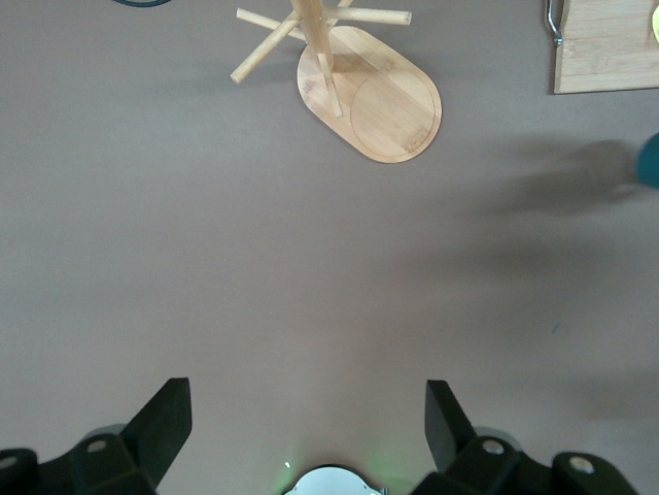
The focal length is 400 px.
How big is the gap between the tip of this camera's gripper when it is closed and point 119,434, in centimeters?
7.1

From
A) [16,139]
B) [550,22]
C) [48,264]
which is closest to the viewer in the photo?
[550,22]

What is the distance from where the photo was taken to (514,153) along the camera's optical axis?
1.908 feet

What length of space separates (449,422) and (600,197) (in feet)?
2.006

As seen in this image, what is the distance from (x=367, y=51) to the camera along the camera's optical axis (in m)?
0.548

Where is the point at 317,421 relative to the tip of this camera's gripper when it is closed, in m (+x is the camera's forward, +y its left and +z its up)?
(0.539, 0.016, -0.237)

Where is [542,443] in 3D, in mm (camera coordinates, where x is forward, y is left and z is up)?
(695, -368, -337)

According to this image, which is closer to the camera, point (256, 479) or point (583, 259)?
point (583, 259)

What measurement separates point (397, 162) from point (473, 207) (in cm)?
13.4

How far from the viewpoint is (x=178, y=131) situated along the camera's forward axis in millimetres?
592

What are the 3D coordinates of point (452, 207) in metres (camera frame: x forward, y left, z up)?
(0.604, -0.181, 0.067)

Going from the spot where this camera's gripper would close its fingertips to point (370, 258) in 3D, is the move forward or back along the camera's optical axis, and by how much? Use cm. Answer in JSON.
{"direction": "forward", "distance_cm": 46.3}

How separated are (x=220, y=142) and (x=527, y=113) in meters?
0.448

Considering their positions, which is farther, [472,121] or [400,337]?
[400,337]

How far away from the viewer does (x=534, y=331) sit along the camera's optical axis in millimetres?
646

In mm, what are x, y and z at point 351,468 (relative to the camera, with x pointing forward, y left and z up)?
(725, -34, -396)

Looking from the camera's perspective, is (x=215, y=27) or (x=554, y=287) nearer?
(x=215, y=27)

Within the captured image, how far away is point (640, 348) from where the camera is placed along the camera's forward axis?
0.646 metres

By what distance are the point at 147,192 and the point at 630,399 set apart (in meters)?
0.862

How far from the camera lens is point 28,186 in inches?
24.40

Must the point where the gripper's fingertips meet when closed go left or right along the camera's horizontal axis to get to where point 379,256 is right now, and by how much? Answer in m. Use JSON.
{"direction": "right", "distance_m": 0.083}

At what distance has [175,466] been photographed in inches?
29.10

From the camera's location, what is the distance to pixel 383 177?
0.597 meters

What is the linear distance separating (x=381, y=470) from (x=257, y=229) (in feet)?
1.609

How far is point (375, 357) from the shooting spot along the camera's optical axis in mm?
669

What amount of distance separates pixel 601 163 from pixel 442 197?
236 millimetres

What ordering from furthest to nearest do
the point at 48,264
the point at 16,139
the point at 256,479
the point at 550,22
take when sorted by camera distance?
the point at 256,479, the point at 48,264, the point at 16,139, the point at 550,22
